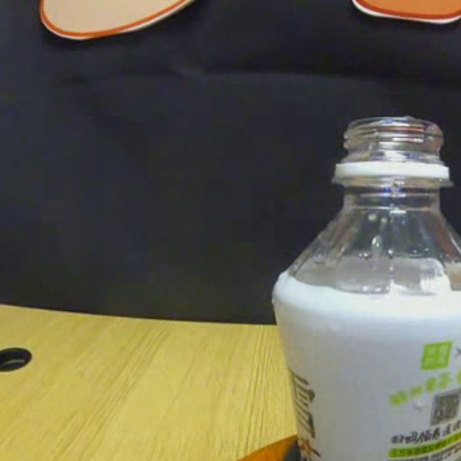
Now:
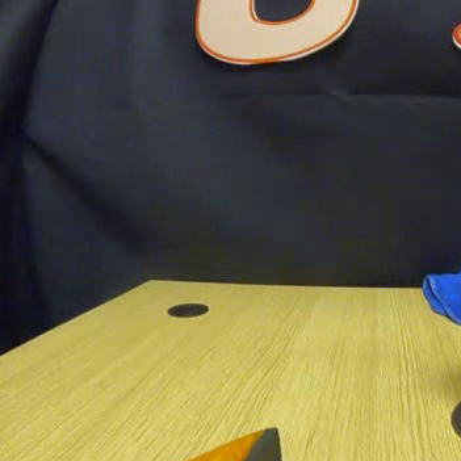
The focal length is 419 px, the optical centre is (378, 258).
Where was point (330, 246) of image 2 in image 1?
[181, 271]
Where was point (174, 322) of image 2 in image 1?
out of view
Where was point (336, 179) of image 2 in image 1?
[185, 186]
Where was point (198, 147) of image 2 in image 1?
[34, 145]
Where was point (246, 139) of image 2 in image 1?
[82, 135]
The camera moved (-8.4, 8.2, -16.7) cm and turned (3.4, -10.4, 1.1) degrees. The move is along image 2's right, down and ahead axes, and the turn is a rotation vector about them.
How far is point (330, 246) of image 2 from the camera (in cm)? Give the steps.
Match in image 1: (181, 271)
Lens distortion: too large to triangulate
Depth by eye: about 73.7 cm
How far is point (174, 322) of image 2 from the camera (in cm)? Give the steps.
Match in image 1: out of view, so can't triangulate
Depth by eye: about 52.9 cm
